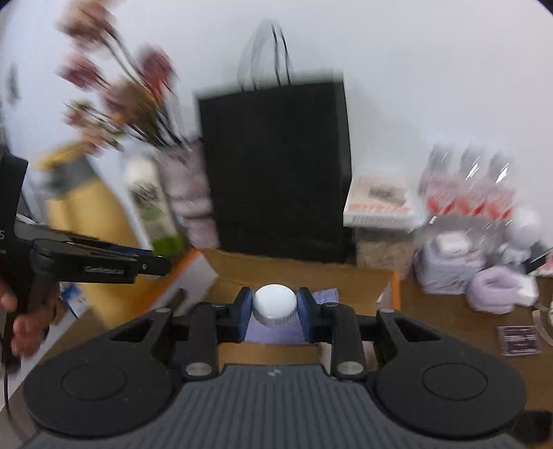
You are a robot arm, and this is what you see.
Query: Who's closer to the camera, the surface at 441,193 or the spot at 396,288?
Result: the spot at 396,288
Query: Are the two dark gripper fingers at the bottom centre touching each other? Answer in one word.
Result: No
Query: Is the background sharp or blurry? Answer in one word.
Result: Blurry
Query: Distance of the spot at 275,304 from the lens (millimetres)?
Result: 127 mm
Query: Tell me the distance from the viewpoint to the black paper bag at 277,166. (in millimetres)
Result: 391 mm
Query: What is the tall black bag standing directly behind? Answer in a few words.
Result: An open cardboard box
